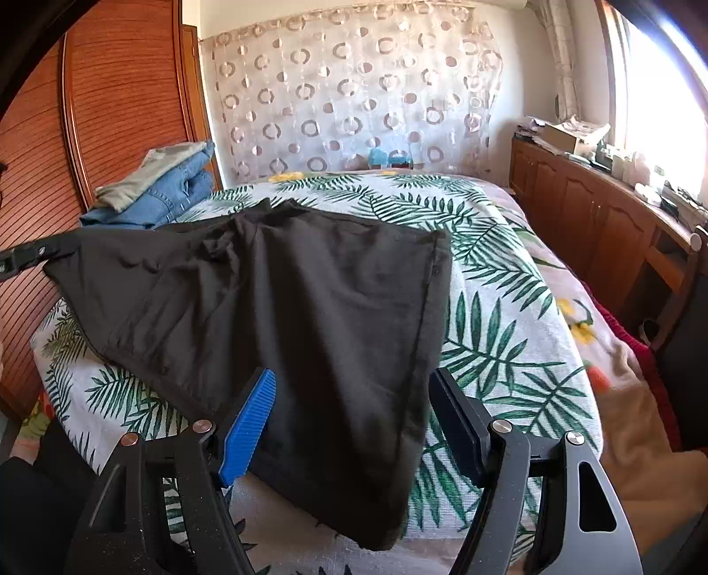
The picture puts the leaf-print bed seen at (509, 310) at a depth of 16.3 cm.
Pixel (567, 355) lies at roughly 12.6 cm from the camera.
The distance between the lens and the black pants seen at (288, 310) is 18.3 cm.
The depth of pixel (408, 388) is 12.9 cm.
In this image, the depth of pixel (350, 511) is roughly 9.0 cm.
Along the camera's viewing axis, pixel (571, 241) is 111.4 cm out.
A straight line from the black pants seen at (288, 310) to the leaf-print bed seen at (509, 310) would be 14.7 cm long.
